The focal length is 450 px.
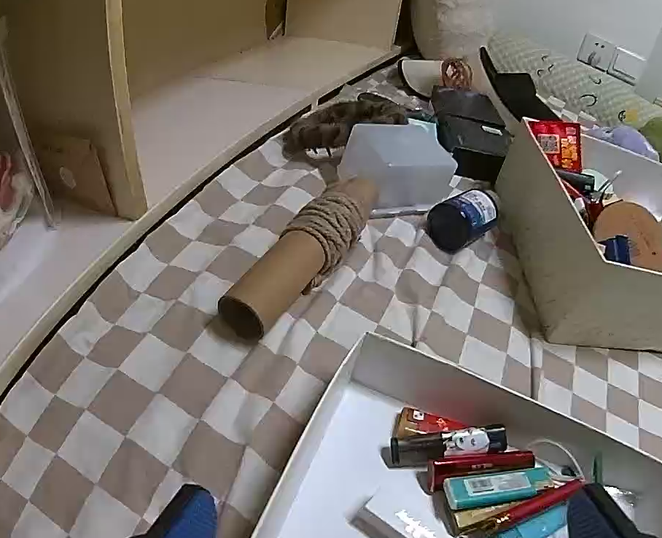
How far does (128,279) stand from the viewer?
360mm

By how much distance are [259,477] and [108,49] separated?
0.32 m

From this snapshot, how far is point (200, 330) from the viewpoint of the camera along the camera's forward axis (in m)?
0.33

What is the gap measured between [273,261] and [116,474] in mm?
189

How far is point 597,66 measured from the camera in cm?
95.4

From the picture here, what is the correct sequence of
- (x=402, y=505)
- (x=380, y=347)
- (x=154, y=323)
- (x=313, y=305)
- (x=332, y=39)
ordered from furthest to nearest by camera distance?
(x=332, y=39)
(x=313, y=305)
(x=154, y=323)
(x=380, y=347)
(x=402, y=505)

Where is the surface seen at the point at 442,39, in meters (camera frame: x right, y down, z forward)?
(0.204, -0.477, 0.807)

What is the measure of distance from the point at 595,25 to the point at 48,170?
1.19m

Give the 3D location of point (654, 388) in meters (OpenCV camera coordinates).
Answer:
(0.333, 0.109, 0.364)

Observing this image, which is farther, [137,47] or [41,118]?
[137,47]

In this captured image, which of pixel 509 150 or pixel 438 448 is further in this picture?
pixel 509 150

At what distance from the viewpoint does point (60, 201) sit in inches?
15.29

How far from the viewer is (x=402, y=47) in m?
0.90

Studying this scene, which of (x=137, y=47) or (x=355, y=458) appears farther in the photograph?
(x=137, y=47)

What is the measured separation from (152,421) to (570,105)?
3.456 ft

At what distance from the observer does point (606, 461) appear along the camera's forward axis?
26.6cm

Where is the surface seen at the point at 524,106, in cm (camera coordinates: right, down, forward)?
(32.3, -30.1, 70.4)

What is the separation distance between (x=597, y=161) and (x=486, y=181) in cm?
15.8

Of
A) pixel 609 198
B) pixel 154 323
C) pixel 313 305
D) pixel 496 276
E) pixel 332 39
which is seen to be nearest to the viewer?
pixel 154 323

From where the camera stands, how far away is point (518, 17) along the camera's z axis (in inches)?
38.63

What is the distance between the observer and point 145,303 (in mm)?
345

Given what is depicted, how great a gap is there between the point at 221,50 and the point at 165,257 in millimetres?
550

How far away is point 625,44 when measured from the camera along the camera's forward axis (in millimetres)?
877
